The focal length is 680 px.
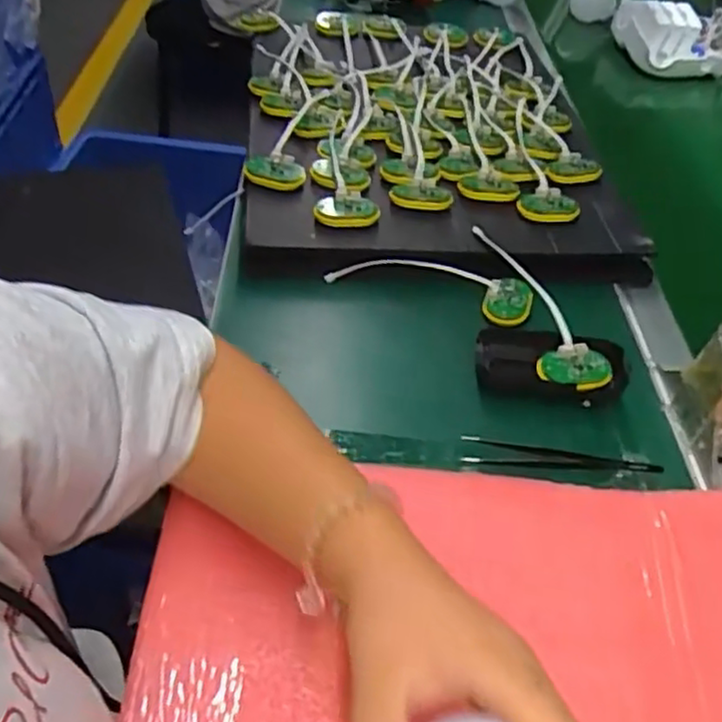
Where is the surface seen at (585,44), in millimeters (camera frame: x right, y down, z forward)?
(368, -519, 1119)

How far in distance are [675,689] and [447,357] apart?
300 millimetres

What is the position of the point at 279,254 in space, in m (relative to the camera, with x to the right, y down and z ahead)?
(-0.068, -0.089, 0.568)

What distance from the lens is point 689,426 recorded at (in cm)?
50.5

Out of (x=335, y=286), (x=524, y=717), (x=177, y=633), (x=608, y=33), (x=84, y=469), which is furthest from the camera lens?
(x=608, y=33)

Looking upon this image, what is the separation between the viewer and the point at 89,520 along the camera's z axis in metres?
0.33

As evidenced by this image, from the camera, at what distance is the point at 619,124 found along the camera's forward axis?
1007 millimetres

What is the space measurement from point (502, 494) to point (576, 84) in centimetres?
78.2

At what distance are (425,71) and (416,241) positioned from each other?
0.31 metres

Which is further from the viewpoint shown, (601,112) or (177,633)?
(601,112)

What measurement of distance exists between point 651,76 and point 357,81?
0.50m

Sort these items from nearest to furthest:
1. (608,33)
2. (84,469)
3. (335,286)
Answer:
(84,469) → (335,286) → (608,33)

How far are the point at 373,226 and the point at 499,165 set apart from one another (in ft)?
0.54

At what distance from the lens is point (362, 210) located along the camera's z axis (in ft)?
1.93

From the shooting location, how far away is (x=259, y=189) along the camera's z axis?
2.051ft

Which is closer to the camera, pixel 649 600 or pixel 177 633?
pixel 177 633

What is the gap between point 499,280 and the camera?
1.878ft

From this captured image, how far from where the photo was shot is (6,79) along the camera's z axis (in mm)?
1557

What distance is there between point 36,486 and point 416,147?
0.50 metres

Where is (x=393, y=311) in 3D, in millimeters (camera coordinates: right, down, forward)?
(28, -42, 583)

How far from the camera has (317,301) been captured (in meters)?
0.59

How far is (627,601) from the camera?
39.9 centimetres

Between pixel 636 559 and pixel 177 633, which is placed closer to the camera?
pixel 177 633
